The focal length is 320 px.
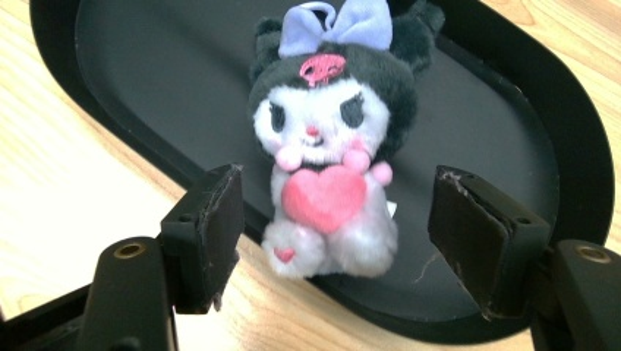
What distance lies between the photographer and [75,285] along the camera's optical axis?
15.7 centimetres

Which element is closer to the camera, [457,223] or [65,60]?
[457,223]

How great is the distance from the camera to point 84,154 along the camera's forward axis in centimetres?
16.8

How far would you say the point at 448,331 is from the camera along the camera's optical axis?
14.4cm

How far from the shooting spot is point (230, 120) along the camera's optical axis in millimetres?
171

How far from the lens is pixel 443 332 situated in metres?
0.14

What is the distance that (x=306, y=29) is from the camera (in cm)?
13.6

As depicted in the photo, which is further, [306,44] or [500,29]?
[500,29]

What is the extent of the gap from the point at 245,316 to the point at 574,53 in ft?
0.78

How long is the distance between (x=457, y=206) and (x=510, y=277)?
2.2 cm

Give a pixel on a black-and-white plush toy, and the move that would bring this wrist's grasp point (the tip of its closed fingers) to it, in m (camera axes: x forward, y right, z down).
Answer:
(322, 139), offset (0.010, -0.004, -0.020)

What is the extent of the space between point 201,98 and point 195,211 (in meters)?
0.12

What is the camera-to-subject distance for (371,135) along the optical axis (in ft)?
0.40

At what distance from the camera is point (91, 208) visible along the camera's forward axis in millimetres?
163

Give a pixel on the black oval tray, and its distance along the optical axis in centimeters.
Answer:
(148,66), 17.5 centimeters

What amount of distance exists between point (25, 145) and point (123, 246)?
0.500ft

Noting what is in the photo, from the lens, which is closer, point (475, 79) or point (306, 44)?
point (306, 44)

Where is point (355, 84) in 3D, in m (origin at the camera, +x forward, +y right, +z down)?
(0.123, 0.017, -0.035)

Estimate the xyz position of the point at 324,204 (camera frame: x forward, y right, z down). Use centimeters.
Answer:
(11.6, 0.5, 1.0)
